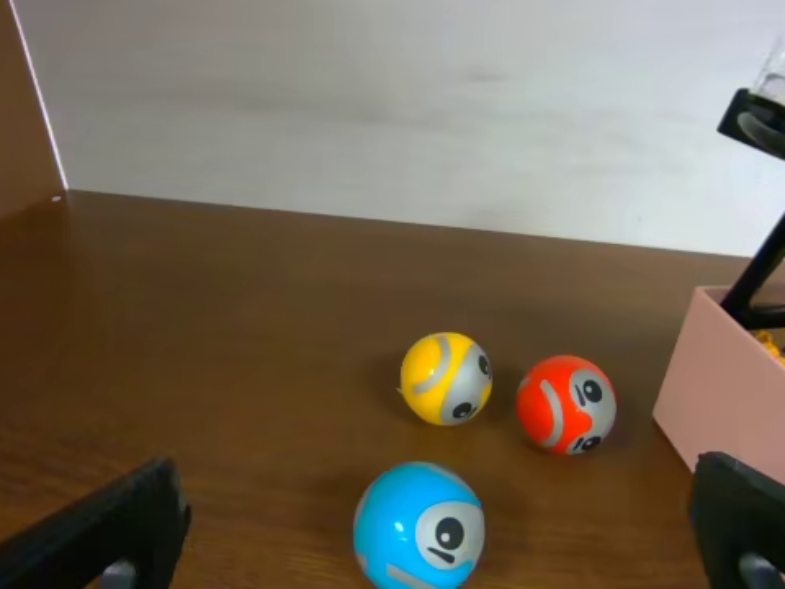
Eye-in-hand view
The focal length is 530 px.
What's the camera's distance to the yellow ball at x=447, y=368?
31.9 centimetres

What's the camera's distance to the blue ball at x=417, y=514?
22.0 centimetres

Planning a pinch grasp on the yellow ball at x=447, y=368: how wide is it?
5.6 centimetres

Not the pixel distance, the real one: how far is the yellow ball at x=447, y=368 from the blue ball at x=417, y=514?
11.1 centimetres

